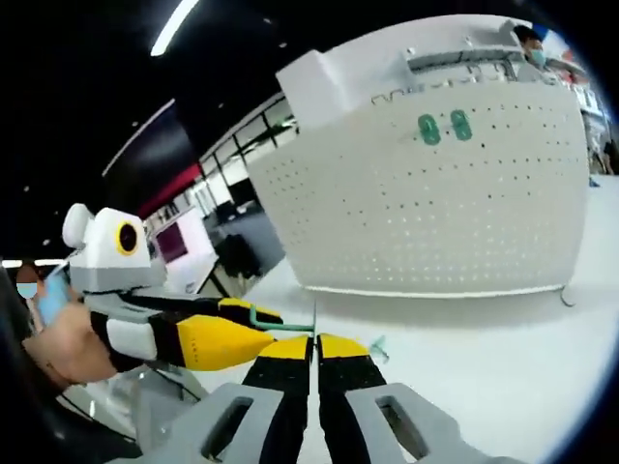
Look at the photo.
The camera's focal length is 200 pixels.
- point (318,101) depth value (feet): 7.4
- measured distance point (314,76) to point (250,275) (feet): 9.4
- point (444,111) camera distance (feet): 0.7
- line length point (444,111) to point (314,387) (feet): 1.5
